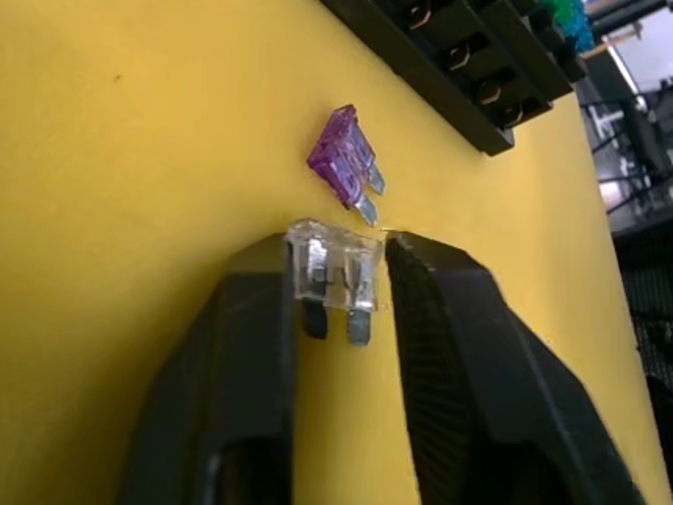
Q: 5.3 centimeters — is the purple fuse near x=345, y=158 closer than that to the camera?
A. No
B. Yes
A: A
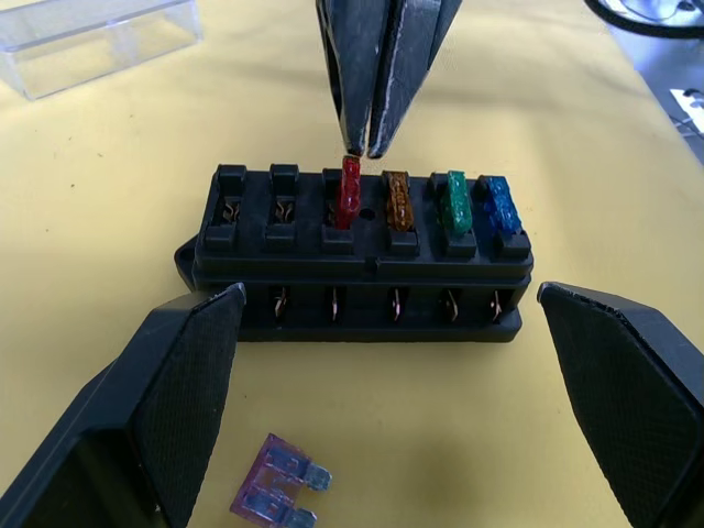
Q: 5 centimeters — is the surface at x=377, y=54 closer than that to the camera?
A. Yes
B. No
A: B
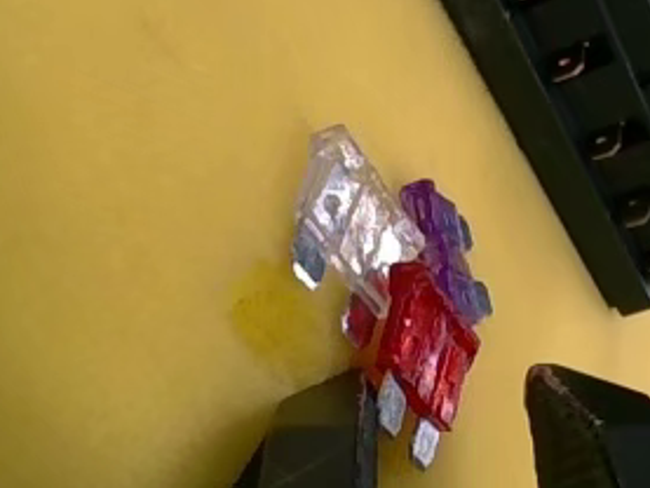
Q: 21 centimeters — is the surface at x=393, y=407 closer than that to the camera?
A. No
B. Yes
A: B
